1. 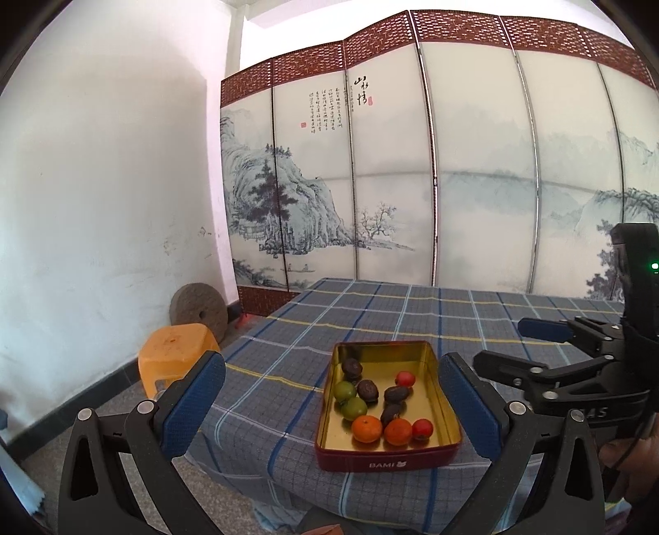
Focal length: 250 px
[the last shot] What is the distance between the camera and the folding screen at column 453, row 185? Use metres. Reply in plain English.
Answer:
0.955 m, roughly.
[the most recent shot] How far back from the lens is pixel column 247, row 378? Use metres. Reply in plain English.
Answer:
Its depth is about 0.432 m.
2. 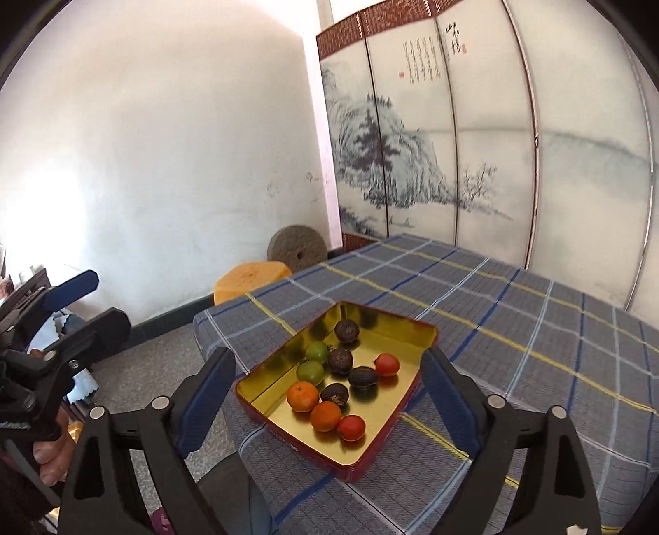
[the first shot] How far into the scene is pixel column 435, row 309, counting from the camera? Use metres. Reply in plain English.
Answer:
0.664 m from the camera.
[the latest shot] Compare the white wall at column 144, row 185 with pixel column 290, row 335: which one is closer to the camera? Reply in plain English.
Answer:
The closer one is pixel column 290, row 335.
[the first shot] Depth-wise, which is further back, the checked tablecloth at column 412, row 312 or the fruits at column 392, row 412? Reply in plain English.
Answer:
The checked tablecloth is more distant.
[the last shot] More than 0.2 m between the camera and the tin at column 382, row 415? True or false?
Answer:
True.
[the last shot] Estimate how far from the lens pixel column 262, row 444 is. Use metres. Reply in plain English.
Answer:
Somewhere near 0.248 m.
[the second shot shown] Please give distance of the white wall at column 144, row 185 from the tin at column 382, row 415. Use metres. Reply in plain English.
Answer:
Looks like 1.667 m.
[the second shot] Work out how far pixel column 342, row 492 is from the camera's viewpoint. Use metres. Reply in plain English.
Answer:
It's roughly 0.190 m from the lens.
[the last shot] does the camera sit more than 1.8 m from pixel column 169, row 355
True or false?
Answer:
False.
